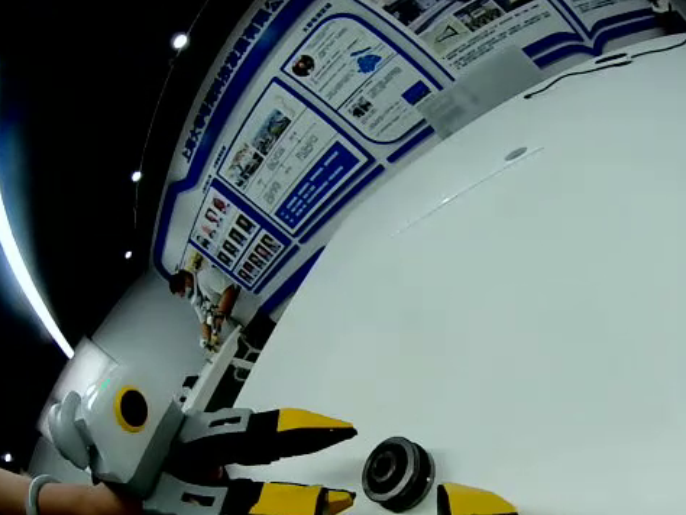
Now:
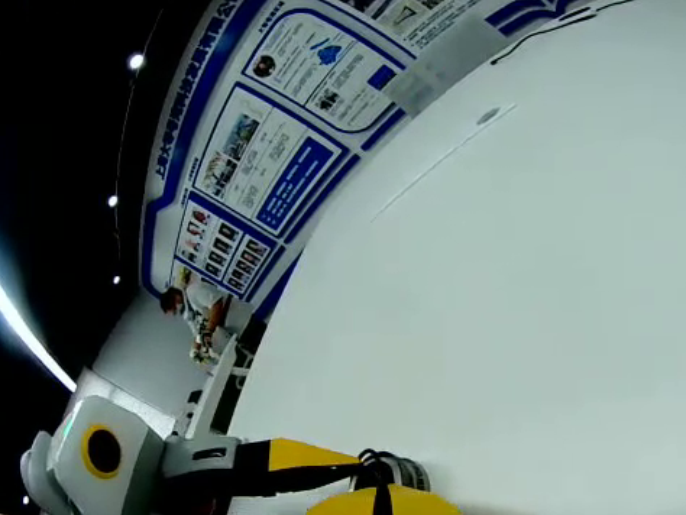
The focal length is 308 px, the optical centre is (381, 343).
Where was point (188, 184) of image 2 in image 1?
[213, 171]
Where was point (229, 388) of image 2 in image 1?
[226, 378]
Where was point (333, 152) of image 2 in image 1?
[359, 160]
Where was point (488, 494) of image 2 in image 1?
[482, 476]
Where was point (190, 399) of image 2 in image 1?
[185, 384]
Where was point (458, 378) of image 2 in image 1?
[464, 384]
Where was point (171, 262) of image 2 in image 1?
[184, 245]
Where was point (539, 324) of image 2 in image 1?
[535, 348]
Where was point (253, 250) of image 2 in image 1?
[268, 246]
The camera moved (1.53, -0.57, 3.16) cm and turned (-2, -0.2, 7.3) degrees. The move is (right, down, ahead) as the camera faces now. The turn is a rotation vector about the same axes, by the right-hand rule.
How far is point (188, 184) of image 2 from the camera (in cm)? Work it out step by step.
Match in image 1: (213, 171)
Lens distortion: too large to triangulate
Estimated depth ≈ 214.6 cm
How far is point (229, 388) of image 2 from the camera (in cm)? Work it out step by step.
Match in image 1: (226, 378)
Lens distortion: too large to triangulate
Estimated depth ≈ 194.6 cm
